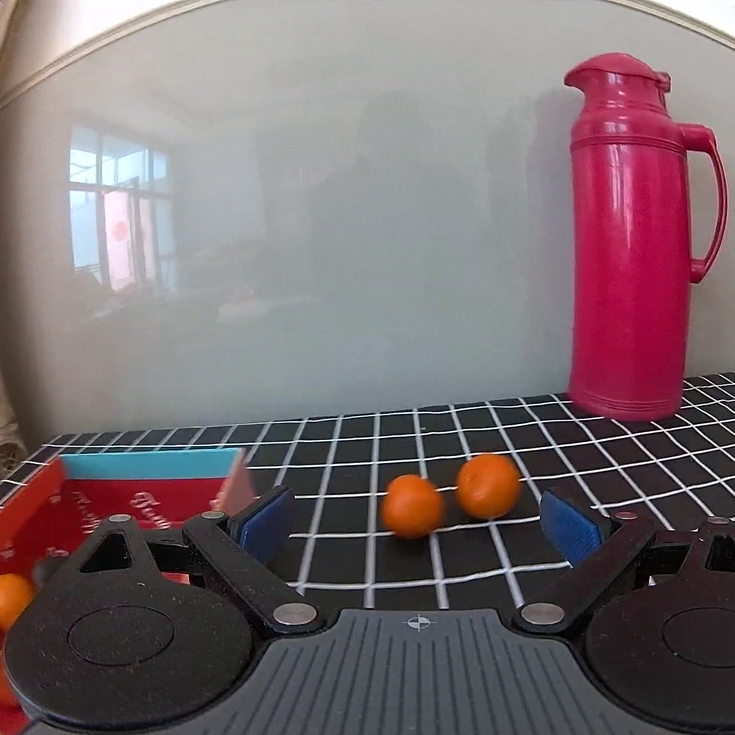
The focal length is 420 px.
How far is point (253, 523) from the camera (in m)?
0.104
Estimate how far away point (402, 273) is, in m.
0.442
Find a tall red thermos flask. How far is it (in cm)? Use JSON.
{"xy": [638, 266], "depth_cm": 35.1}
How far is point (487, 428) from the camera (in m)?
0.399
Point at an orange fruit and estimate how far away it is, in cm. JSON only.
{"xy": [487, 493], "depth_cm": 25.4}
